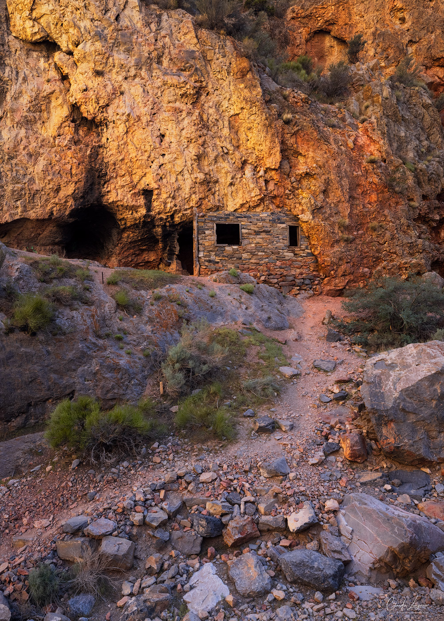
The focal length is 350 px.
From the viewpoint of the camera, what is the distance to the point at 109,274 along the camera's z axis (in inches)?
342

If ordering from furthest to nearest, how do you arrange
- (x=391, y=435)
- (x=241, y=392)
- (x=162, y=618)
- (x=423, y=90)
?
(x=423, y=90) → (x=241, y=392) → (x=391, y=435) → (x=162, y=618)

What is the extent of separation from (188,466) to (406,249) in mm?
11946

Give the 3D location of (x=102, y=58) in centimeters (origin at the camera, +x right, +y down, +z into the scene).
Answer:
(-429, -906, 1252)

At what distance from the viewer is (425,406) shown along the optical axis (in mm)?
4676

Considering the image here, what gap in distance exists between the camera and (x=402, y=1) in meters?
19.1

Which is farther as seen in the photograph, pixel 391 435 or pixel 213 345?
pixel 213 345

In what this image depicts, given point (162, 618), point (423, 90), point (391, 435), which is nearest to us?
point (162, 618)

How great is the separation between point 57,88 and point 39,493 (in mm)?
13808

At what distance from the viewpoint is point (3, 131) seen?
12.2 m

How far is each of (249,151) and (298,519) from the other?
494 inches

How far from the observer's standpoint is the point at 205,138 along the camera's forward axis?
12945 mm

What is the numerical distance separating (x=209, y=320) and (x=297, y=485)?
497cm

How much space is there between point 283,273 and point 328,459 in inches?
346

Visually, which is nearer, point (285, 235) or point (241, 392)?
point (241, 392)

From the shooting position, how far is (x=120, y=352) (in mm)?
6516

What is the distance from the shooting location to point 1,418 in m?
5.08

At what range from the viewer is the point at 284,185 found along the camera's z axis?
1327 cm

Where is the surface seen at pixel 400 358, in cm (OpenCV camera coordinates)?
(272, 73, 532)

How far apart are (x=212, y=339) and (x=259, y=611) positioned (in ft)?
17.0

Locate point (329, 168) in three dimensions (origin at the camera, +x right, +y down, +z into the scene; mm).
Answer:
(4068, -5382, 13242)

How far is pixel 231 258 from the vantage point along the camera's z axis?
41.7 ft
